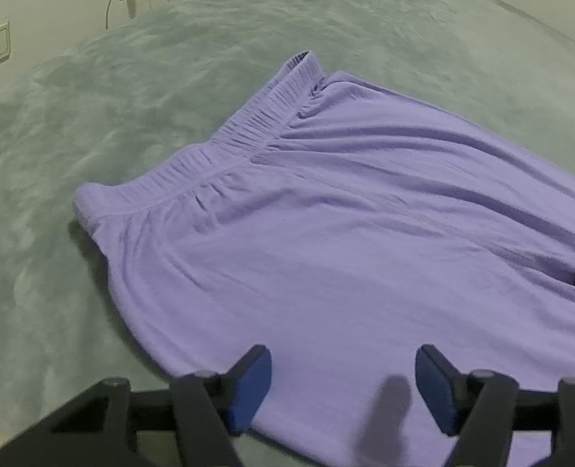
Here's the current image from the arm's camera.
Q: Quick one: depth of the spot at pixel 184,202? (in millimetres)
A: Along the camera's viewing axis, the spot at pixel 184,202 is 198 millimetres out.
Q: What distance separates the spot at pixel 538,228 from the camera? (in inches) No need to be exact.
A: The spot at pixel 538,228 sits 10 inches from the camera.
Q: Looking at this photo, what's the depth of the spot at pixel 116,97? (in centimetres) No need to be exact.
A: From the lens, the spot at pixel 116,97 is about 26 centimetres away.
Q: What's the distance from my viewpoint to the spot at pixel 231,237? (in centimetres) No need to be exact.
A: The distance between the lens and the spot at pixel 231,237 is 19 centimetres.
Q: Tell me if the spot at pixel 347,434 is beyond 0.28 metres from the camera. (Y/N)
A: N
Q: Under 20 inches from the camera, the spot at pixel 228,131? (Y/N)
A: Y
